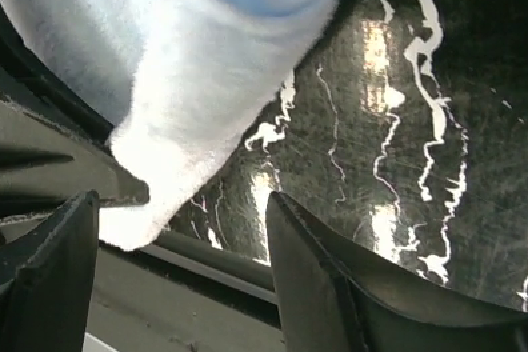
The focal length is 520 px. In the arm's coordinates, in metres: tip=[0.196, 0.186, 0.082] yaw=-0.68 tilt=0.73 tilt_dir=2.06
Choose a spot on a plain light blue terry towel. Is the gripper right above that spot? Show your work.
Plain light blue terry towel: at (136, 2)
Going straight down, the gripper lands at: (307, 100)
Gap right in the picture: about -0.080 m
Gap up in the picture: about 0.021 m
Picture right, in the arm's axes = (cos(yaw), sin(yaw)) = (cos(-0.68), sin(-0.68)) = (0.778, -0.629)
Picture up, in the arm's axes = (-sin(yaw), cos(yaw)) = (0.629, 0.778)
Move = gap right * picture right + gap up * picture up = -0.080 * (0.778, -0.629) + 0.021 * (0.629, 0.778) = (-0.049, 0.067) m
Goal = tip + move = (0.196, 0.186) + (-0.049, 0.067) = (0.147, 0.253) m
Distance to move = sqrt((-0.049)^2 + 0.067^2) = 0.083 m
Lined up (within 0.02 m)? 0.083 >= 0.02, so no
